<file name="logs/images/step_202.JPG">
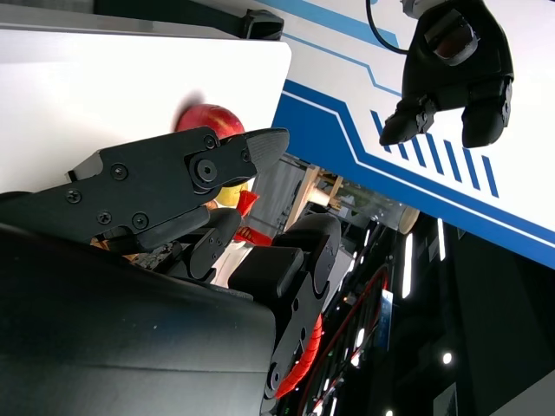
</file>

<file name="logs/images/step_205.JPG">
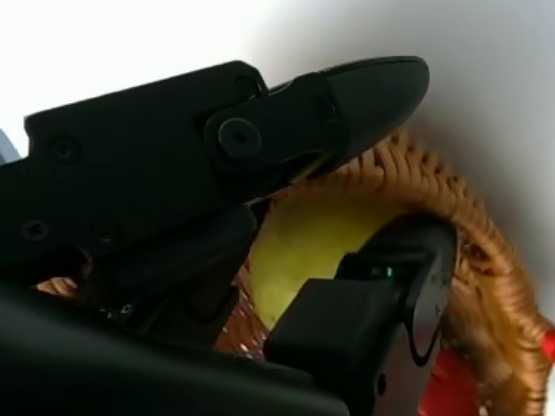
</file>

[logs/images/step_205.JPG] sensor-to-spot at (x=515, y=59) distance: 6.9 inches
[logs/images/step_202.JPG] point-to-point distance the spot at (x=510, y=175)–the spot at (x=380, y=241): 140.3 inches
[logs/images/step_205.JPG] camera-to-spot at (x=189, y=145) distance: 3.4 inches
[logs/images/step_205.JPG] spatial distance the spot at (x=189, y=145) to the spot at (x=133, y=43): 8.0 inches
